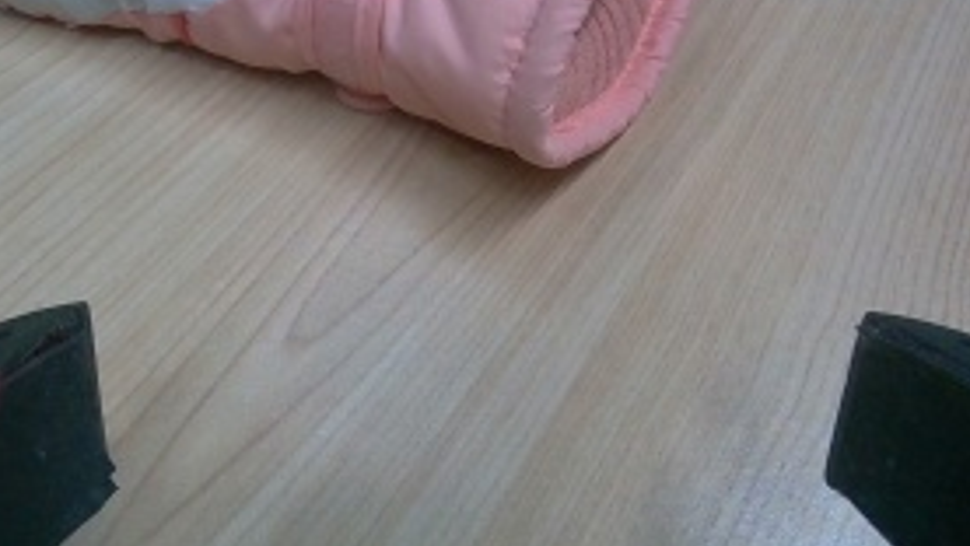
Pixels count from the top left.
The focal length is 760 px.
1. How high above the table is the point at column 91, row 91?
0.0 cm.
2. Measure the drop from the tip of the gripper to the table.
1.9 cm.
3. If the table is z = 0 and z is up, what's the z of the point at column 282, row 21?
2.0 cm.
